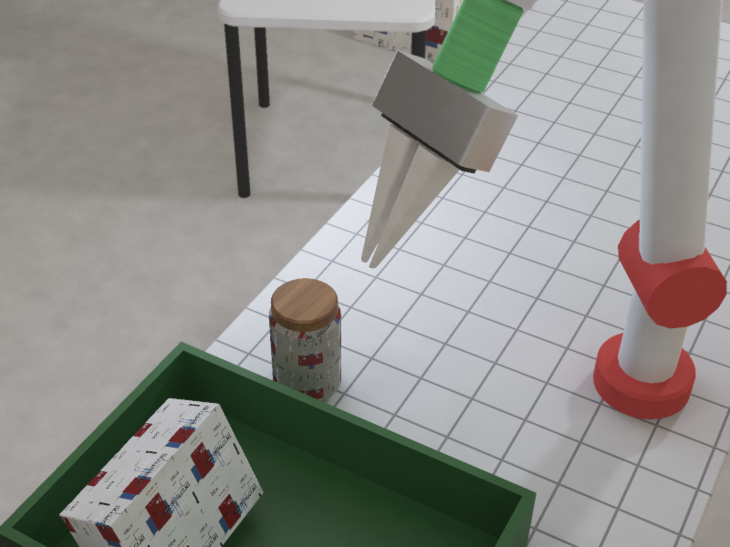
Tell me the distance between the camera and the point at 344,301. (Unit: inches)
48.6
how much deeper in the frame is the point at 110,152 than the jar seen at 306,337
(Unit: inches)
60.2
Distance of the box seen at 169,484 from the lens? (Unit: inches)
35.3
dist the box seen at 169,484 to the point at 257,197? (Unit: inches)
62.6
